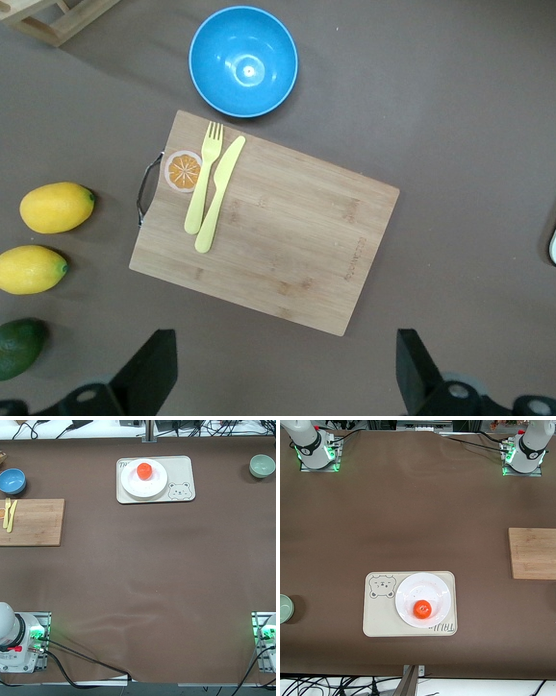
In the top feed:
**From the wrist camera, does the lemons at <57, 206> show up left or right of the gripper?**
left

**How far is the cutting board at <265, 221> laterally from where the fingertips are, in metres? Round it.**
0.06 metres left

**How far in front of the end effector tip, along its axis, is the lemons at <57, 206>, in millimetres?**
316 millimetres

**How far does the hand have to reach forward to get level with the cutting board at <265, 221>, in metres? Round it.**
0.37 metres

